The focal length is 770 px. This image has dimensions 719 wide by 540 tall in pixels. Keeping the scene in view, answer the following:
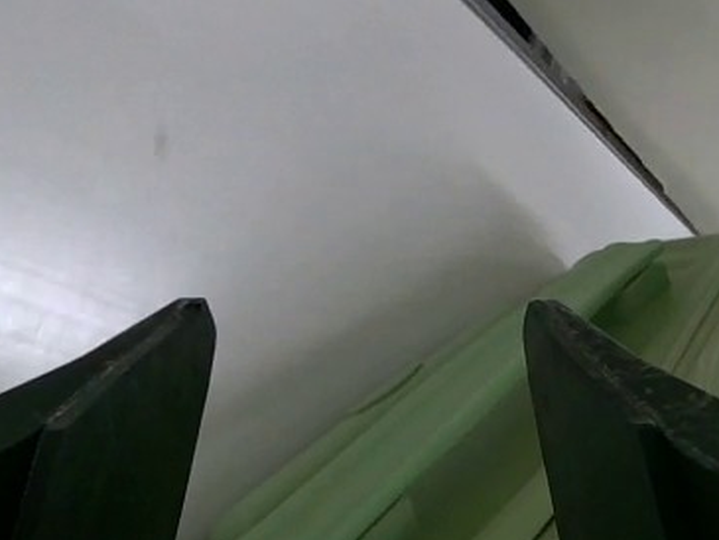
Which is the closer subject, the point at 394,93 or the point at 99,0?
the point at 99,0

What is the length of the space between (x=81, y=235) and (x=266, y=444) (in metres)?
0.096

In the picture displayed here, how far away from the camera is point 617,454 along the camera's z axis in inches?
3.55

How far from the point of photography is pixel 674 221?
0.546 meters

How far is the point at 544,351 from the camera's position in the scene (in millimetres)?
131

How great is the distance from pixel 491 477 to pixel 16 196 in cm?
15.9

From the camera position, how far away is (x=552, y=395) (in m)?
0.126

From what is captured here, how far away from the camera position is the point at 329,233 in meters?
0.302

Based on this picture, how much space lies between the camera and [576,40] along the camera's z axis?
0.421 metres

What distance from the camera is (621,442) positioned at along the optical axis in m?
0.089

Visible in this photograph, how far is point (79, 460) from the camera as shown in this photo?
9.2 centimetres

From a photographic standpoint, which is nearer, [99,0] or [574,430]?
[574,430]

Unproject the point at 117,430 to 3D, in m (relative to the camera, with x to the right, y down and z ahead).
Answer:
(-0.032, 0.021, 0.103)

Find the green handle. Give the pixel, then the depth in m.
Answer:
(410, 477), 0.224 m

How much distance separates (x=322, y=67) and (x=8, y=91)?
0.126m

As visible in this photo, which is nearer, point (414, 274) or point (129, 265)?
point (129, 265)

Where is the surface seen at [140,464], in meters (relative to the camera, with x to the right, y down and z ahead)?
(-0.031, 0.027, 0.112)

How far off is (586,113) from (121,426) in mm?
421
